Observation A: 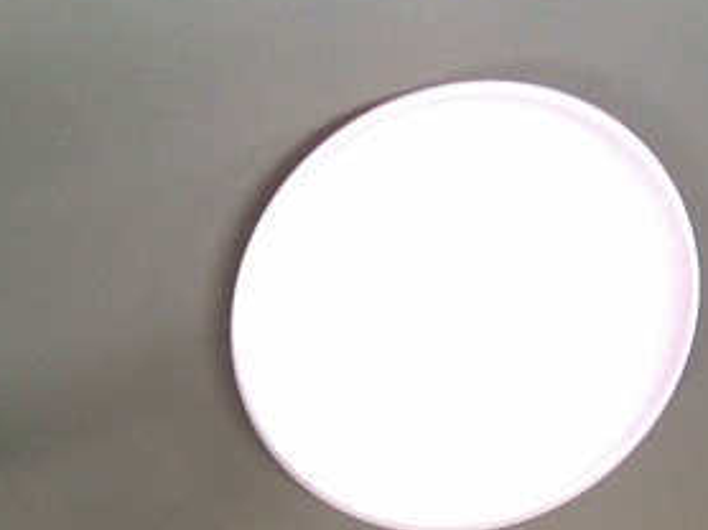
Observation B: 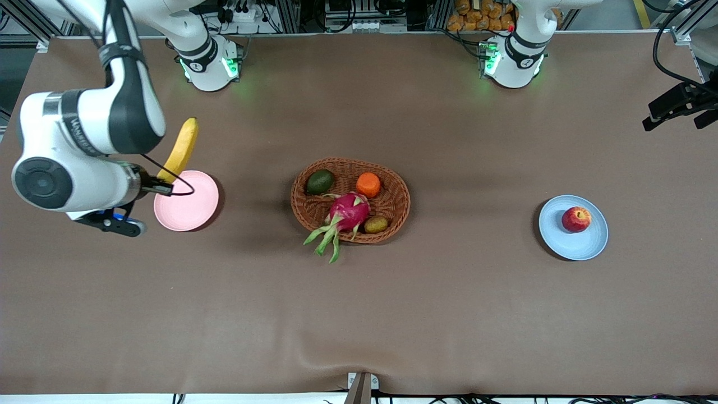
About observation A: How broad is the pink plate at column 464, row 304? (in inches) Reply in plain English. Probably around 7.8 inches.
